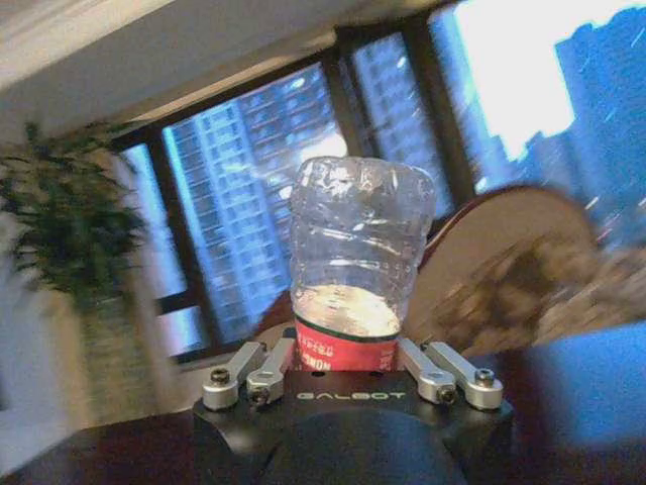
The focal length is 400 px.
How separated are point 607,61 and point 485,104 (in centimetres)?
56.7

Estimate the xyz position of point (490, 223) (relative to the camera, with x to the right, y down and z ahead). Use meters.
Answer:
(0.640, -0.074, 1.484)

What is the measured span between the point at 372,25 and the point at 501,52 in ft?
2.19

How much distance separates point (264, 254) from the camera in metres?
2.35

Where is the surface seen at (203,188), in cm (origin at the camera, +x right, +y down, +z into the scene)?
(-71.5, -33.8, 241.8)

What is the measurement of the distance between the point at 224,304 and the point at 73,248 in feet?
3.10

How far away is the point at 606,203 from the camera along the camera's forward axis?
1933 millimetres

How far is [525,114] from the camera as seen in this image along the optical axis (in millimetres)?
1990

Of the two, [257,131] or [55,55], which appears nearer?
[55,55]

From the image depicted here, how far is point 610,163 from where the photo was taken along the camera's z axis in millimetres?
1908

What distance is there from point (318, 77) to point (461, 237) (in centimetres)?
127.7

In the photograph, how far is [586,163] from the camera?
1.94 m

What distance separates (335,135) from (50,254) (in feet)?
4.93

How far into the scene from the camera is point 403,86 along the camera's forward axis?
6.872 feet

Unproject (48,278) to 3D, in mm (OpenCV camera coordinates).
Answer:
(-1186, 153, 1708)

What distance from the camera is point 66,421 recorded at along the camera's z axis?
2.15 m

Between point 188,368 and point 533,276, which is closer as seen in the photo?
point 533,276

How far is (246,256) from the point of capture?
2.38 metres

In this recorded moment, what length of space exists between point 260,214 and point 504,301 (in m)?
1.46

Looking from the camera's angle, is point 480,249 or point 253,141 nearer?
point 480,249

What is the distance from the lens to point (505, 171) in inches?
80.12
